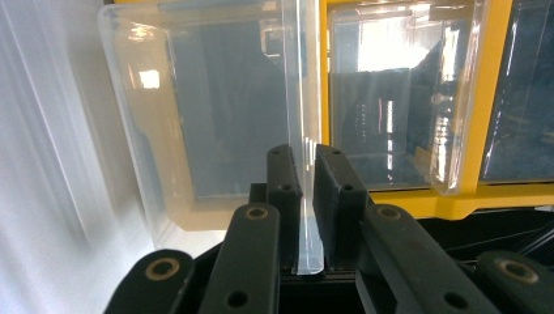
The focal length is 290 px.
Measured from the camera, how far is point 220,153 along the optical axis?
0.556 feet

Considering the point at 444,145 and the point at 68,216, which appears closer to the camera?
the point at 68,216

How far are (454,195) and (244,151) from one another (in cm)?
13.9

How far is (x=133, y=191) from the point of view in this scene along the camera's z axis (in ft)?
0.536

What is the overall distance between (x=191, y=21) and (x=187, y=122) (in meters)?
0.054

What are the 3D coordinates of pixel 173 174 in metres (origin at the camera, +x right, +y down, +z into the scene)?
(-0.061, 0.011, 0.168)

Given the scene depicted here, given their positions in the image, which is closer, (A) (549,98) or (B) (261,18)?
(B) (261,18)

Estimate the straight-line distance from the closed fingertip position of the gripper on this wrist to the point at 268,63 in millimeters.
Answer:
62

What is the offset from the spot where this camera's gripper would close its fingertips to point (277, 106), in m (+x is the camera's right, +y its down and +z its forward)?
(-0.008, -0.033, 0.040)

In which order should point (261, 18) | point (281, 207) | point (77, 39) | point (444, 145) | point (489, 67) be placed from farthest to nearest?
point (444, 145)
point (489, 67)
point (261, 18)
point (77, 39)
point (281, 207)

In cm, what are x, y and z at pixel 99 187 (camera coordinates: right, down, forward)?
(-7.6, 1.3, 12.1)

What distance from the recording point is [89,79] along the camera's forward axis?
0.116 meters

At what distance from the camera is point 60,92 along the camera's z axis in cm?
9.5

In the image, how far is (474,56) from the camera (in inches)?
6.17

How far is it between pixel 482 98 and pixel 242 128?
5.57 inches

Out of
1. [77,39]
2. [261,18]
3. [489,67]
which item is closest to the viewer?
[77,39]

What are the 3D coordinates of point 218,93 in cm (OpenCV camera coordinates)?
(-3.2, -3.4, 15.6)

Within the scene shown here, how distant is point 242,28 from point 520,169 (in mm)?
198

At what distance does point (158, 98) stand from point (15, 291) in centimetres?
9.6

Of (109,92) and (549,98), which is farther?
(549,98)

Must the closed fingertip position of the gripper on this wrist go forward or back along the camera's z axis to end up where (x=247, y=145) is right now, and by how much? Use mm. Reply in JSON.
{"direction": "forward", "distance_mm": 54}

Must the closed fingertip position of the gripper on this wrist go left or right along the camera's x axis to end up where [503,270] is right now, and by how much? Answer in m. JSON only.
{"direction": "right", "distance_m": 0.037}

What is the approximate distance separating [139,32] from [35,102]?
0.173 feet

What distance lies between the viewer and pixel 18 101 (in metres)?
0.082

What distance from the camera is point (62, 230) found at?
9.2cm

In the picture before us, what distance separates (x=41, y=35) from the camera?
0.089 meters

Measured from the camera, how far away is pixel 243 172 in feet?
0.568
